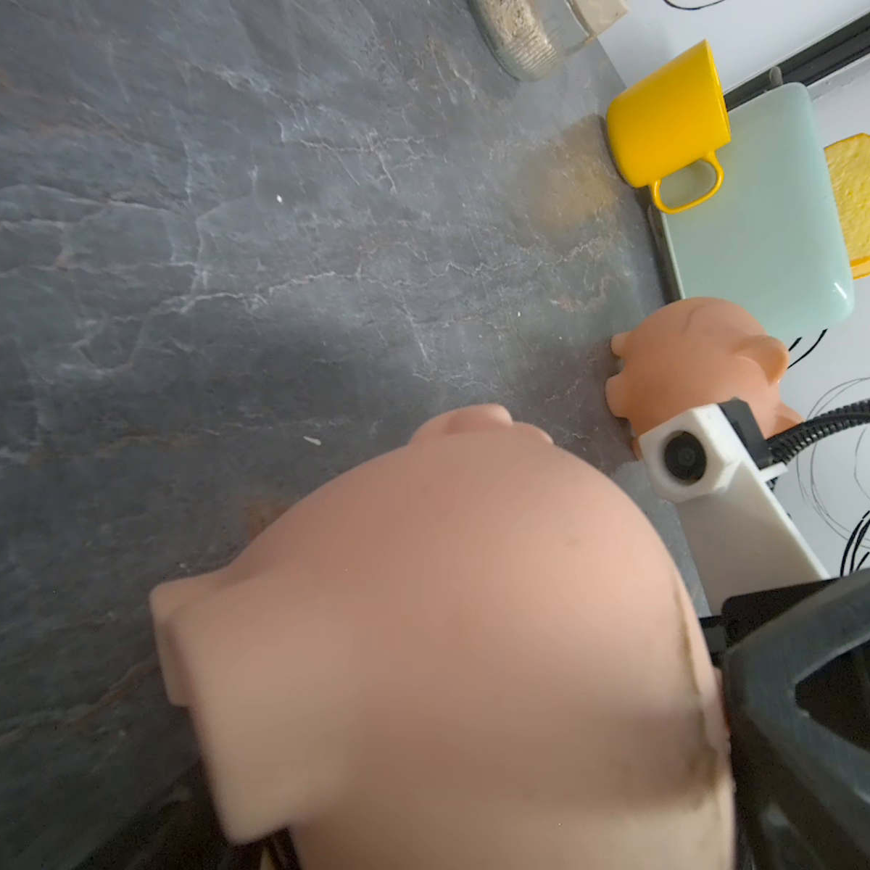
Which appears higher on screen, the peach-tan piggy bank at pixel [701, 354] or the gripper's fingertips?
In the shot, the peach-tan piggy bank at pixel [701, 354] appears higher than the gripper's fingertips.
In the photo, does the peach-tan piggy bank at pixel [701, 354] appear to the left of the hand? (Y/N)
N
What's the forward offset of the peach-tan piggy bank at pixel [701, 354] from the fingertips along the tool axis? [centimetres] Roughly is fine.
23 cm ahead.
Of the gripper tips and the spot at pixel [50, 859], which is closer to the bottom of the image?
The spot at pixel [50, 859] is nearer the bottom of the image than the gripper tips.
